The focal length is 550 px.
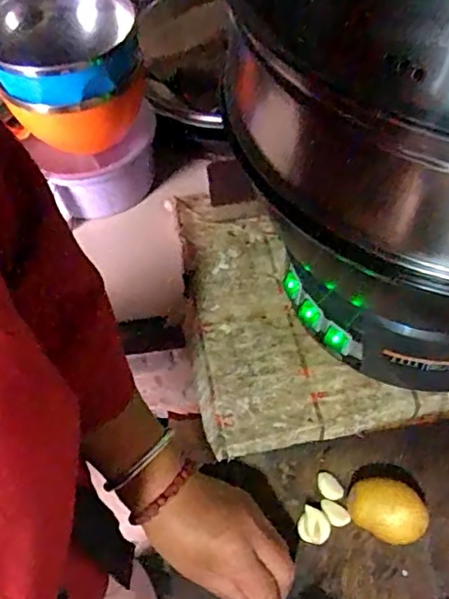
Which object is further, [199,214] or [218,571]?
[199,214]

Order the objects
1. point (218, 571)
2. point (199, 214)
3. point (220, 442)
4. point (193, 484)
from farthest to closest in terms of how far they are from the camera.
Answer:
1. point (199, 214)
2. point (220, 442)
3. point (193, 484)
4. point (218, 571)

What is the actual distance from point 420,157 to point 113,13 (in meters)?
0.447

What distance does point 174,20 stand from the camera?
34.40 inches

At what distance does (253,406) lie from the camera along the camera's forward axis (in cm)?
48.5

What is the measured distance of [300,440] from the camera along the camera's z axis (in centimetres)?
48.1

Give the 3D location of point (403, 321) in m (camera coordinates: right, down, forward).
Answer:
(0.125, 0.015, 0.381)

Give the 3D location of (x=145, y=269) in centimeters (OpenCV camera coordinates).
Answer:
(-9.7, -3.6, 69.3)

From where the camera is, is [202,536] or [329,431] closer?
[202,536]

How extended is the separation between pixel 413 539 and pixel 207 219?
0.373m

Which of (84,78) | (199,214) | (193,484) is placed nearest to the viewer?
(193,484)

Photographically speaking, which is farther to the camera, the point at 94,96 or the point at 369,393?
the point at 94,96

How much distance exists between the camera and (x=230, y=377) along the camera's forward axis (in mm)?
503

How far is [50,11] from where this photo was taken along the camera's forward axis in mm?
575

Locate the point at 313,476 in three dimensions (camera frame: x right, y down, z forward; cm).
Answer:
(8.1, 16.0, 48.6)

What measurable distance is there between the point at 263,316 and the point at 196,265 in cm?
9.5

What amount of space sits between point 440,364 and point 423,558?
16.4 centimetres

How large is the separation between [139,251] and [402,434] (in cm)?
37.5

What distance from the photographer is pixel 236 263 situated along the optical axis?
0.574 meters

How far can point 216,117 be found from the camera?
0.644m

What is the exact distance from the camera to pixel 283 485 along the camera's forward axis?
485 mm

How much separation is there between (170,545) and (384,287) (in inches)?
9.57

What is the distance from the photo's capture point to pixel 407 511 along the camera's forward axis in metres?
0.427
